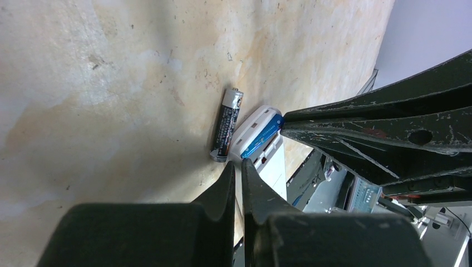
the dark battery tip-to-tip length: 0.044 meters
the dark battery depth: 0.131 meters
